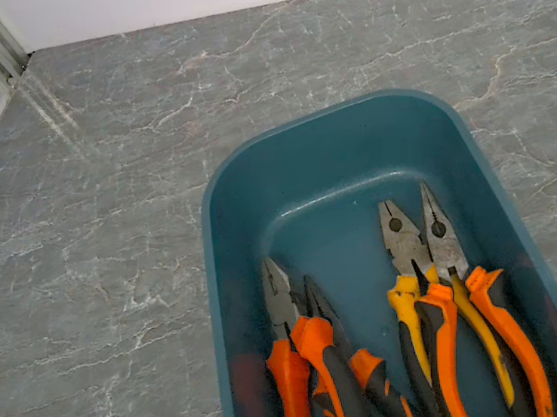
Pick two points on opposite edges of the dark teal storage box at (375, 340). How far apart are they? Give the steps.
True span ≈ 16.4 cm
Edges: (222, 408), (545, 265)
Apparent span = √((545 - 222)² + (408 - 265)²) = 353 px
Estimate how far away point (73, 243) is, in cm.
40.7
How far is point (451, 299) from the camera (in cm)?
28.0
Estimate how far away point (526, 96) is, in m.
0.39
